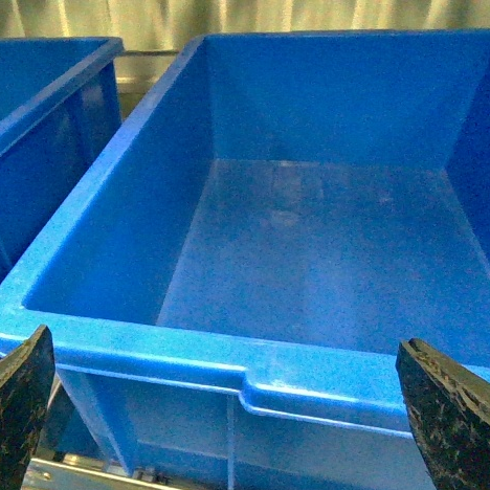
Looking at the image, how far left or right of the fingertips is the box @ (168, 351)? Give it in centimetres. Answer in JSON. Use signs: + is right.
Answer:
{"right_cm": -1.5}
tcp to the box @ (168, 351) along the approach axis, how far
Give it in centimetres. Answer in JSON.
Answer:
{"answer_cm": 4.0}
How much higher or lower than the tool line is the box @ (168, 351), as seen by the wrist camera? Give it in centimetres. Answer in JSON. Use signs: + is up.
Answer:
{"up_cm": -3.8}
